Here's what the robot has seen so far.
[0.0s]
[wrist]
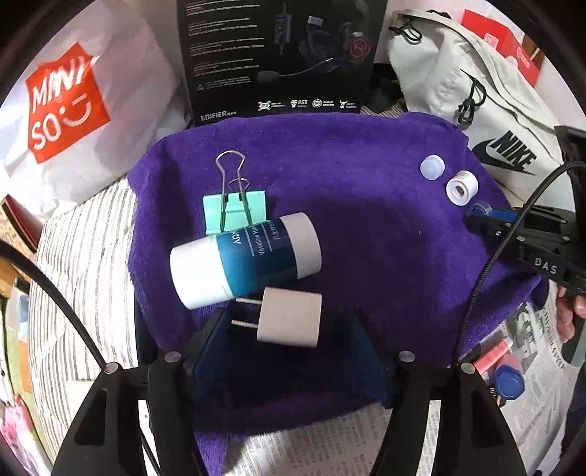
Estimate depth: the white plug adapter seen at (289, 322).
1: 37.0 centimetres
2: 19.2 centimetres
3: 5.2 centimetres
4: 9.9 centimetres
4
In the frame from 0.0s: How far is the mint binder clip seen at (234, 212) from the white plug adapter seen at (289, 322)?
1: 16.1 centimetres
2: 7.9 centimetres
2
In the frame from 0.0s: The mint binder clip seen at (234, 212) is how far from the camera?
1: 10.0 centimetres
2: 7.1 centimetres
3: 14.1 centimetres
3
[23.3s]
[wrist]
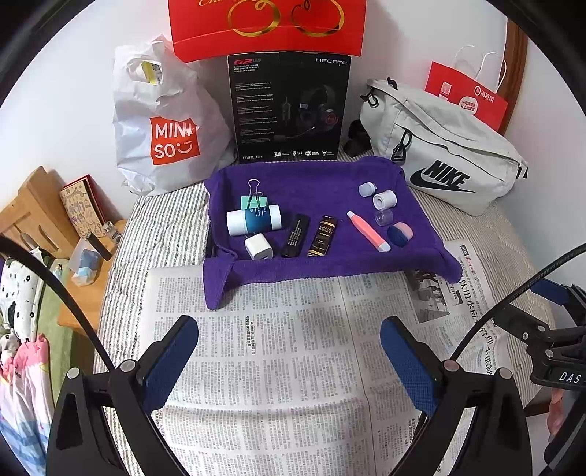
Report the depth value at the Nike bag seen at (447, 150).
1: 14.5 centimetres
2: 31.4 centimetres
2
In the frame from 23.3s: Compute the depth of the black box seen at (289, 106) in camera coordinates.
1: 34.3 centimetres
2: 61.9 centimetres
1
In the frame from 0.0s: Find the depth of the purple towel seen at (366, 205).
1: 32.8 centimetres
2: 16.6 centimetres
2
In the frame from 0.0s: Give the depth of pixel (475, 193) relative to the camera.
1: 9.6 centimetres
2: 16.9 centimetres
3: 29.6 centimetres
2
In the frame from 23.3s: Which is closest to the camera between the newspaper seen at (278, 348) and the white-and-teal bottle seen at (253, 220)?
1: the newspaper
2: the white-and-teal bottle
1
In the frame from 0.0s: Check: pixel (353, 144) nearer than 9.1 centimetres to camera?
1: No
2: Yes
1
